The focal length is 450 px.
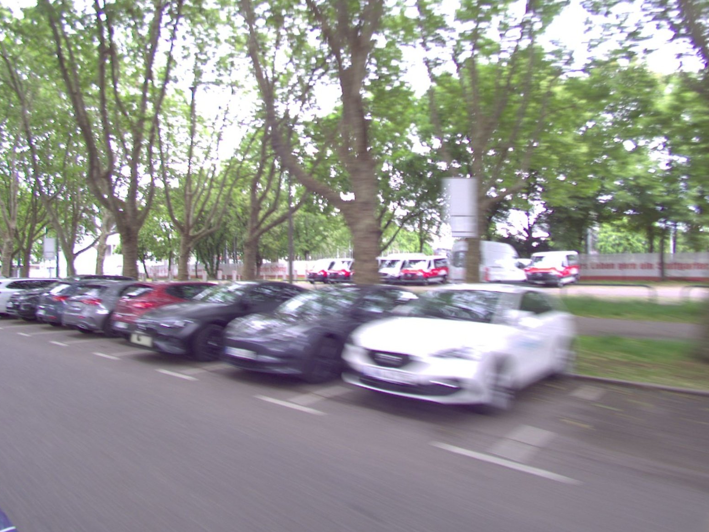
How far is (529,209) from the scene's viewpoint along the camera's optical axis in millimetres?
23710

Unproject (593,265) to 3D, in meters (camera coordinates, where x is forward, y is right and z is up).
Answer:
(36.30, 18.40, 0.04)

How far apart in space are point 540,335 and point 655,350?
4216 millimetres

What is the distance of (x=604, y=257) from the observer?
35.8 m

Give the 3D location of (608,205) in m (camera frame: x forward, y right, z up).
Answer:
(35.63, 19.15, 4.48)

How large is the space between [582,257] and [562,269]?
7807 millimetres

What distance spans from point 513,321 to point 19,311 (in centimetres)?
1490

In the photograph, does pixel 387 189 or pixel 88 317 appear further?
pixel 387 189

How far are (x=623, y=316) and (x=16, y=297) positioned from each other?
19.1m

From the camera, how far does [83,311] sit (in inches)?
424

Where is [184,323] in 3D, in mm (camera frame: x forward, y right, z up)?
(7684, -2940, -962)

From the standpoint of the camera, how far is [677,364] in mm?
7858

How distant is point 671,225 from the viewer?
31.3m

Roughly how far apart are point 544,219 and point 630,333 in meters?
25.1

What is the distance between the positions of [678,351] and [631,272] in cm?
3001

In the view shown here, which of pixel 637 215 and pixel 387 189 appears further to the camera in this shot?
pixel 387 189

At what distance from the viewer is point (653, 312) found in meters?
14.5

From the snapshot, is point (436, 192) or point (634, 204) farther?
point (436, 192)

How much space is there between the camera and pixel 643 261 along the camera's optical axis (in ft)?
113

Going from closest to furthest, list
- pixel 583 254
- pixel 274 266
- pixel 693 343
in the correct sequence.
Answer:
pixel 693 343
pixel 583 254
pixel 274 266

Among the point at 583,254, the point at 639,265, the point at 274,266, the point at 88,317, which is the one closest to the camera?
the point at 88,317

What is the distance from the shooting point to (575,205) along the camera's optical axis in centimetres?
3303

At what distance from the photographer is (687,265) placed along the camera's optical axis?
3283 centimetres
